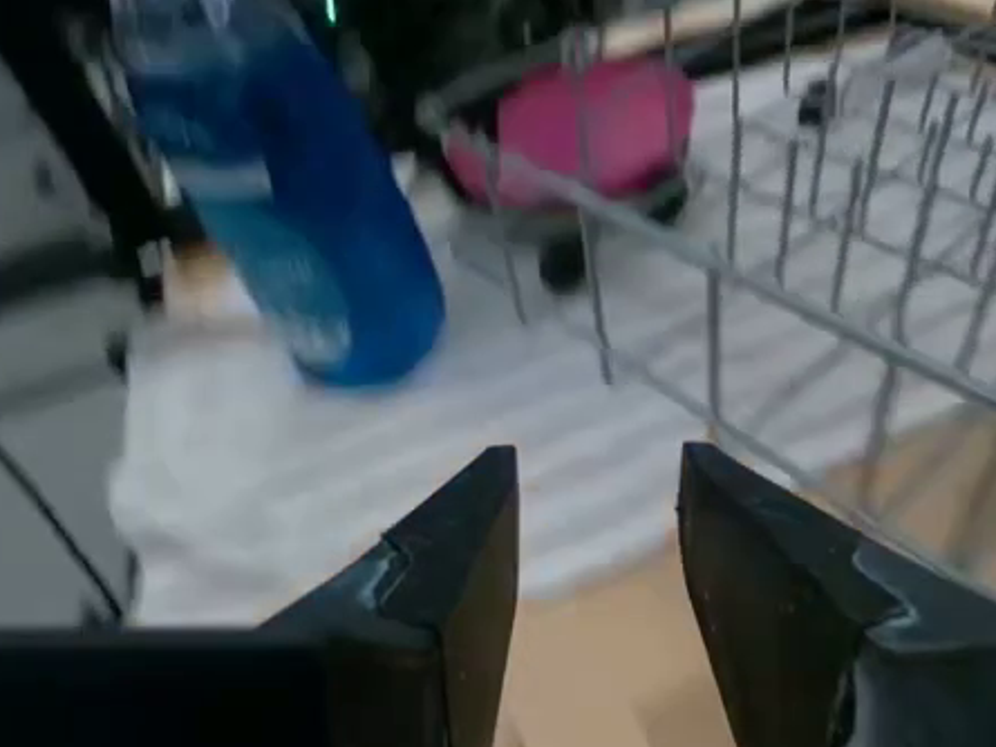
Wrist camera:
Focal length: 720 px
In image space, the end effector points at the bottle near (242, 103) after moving up.
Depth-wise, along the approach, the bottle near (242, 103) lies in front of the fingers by 252 millimeters.
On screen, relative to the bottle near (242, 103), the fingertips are lower.
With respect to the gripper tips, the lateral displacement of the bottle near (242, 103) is 148 millimeters left.
